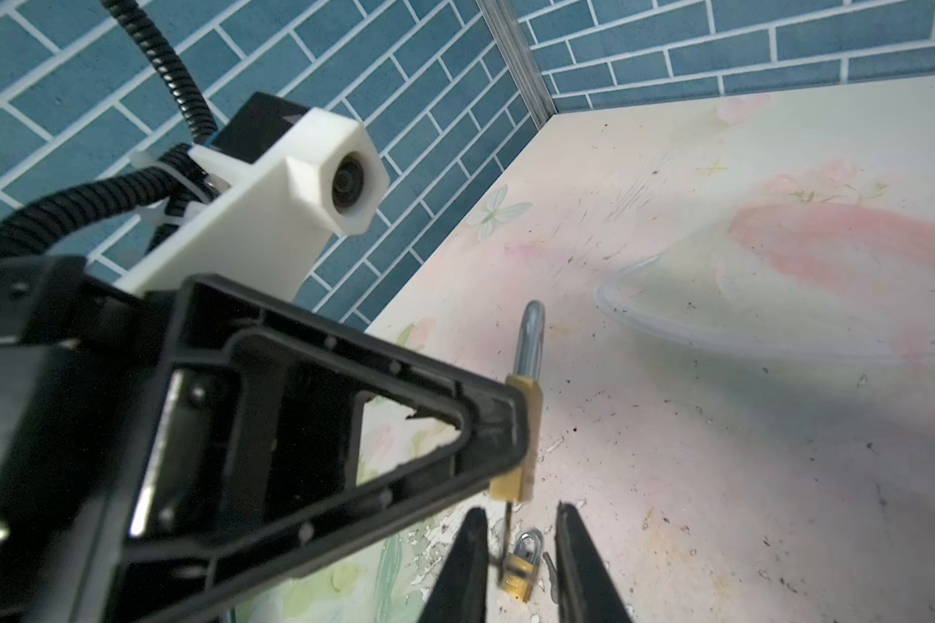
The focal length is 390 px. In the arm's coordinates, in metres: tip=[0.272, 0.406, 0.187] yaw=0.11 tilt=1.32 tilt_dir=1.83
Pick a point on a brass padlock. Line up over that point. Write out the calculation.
Brass padlock: pixel (523, 560)
Going straight down, the gripper lands at: (511, 525)
Offset right in the image: about -0.084 m, ignoring height (the point only appears right of the landing spot because of the viewpoint)
Offset up in the image: about 0.042 m, ignoring height (the point only appears below the landing spot because of the viewpoint)
Image right, in the arm's axes = (cos(yaw), sin(yaw)) = (cos(0.11), sin(0.11)) = (0.994, 0.110)
Image up, in the arm's axes = (-sin(yaw), cos(yaw)) = (-0.110, 0.994)
Move = offset right * image right + offset up * image up = -0.084 * (0.994, 0.110) + 0.042 * (-0.110, 0.994) = (-0.088, 0.033) m
New position = tip + move = (0.272, 0.406) + (-0.088, 0.033) = (0.184, 0.439) m
Distance to move = sqrt((-0.088)^2 + 0.033^2) = 0.094 m
Already lined up (within 0.02 m)? 0.094 >= 0.02, so no
